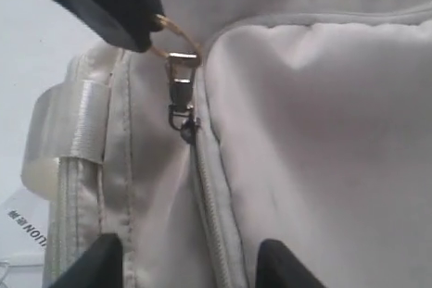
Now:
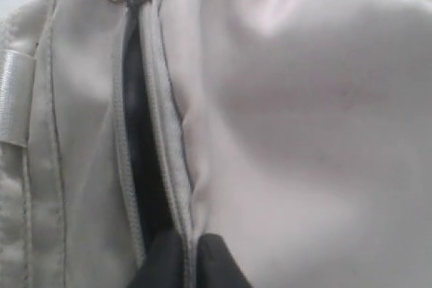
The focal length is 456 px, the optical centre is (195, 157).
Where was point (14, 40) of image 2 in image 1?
[92, 71]
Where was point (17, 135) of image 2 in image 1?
[94, 154]
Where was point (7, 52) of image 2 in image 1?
[86, 82]
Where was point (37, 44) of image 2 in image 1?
[111, 74]
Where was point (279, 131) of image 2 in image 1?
[329, 148]
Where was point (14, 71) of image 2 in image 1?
[92, 98]
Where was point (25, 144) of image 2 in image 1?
[101, 161]
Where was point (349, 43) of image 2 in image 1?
[397, 64]
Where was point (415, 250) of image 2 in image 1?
out of view
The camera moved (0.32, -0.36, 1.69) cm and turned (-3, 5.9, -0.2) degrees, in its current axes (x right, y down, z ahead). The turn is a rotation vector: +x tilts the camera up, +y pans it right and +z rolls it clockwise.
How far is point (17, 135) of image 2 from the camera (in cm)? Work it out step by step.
Match in image 1: (94, 154)
Lens distortion: small
Corrected for the turn = (94, 154) rotated by (3, -5.9, 0.2) degrees = (43, 129)
Shift in x = 43 - 17 = 26 px
Pixels from centre = 43 - 195 = -152 px
Depth = (focal length × move right - pixels from centre × move ahead) / shift = (456 × 0.32 - (-152) × 1.69) / 26 = (145.92 - (-256.88)) / 26 = 402.8 / 26 = 15.5 cm
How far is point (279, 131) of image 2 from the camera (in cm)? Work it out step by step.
Match in image 1: (329, 148)
Lens distortion: small
Corrected for the turn = (329, 148) rotated by (3, -5.9, 0.2) degrees = (280, 125)
Shift in y = 125 - 131 = -6 px, too small to triangulate
Depth by eye ≈ 18.7 cm
